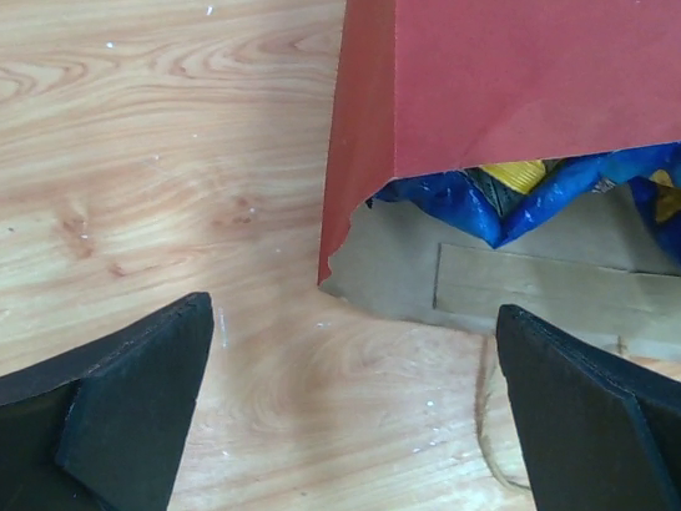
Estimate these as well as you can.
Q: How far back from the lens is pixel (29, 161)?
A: Estimated at 27.7 centimetres.
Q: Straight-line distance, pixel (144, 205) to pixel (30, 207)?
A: That's roughly 6.0 centimetres.
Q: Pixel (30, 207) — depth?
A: Looks like 27.2 centimetres.
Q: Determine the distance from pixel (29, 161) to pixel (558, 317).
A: ~32.2 centimetres
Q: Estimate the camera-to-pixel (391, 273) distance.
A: 28.7 centimetres or so.
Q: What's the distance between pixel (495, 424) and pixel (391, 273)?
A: Around 10.5 centimetres.
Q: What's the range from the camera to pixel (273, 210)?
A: Roughly 28.8 centimetres from the viewpoint.
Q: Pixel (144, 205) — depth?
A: Roughly 28.0 centimetres.
